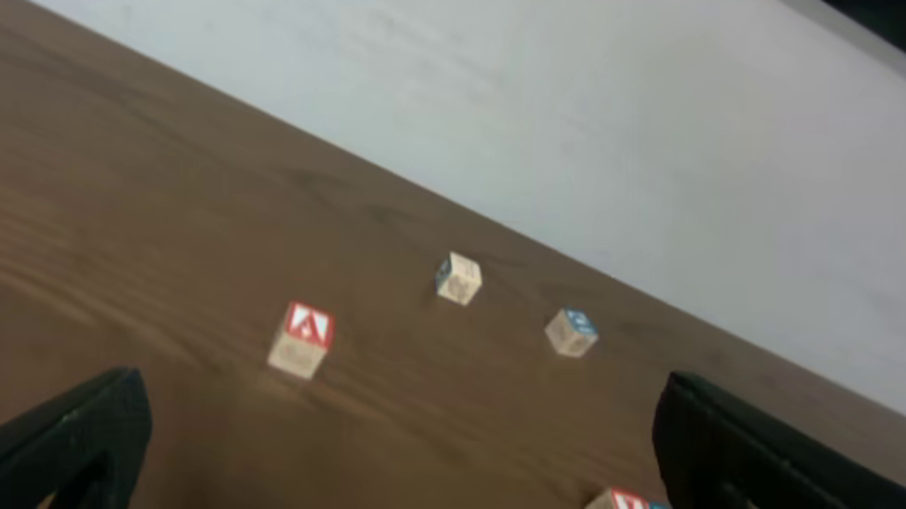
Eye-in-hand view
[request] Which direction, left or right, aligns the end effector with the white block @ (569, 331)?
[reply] Should be right.
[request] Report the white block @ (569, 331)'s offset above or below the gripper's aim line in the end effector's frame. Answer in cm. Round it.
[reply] Move the gripper 25 cm down.
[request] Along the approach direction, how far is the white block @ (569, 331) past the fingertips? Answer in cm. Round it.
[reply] I'd say 33 cm.
